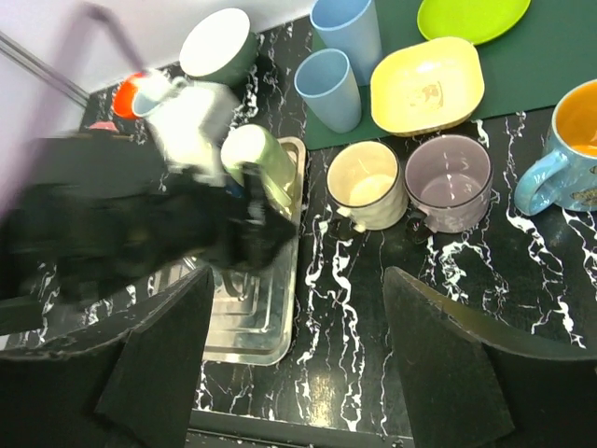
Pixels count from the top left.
In this image, how far are the gripper's fingertips from the lilac mug near [449, 173]?
The lilac mug near [449, 173] sits 36.8cm from the gripper's fingertips.

How far is the cream mug near [366, 176] from where the fingertips are?
The cream mug near [366, 176] sits 37.1cm from the gripper's fingertips.

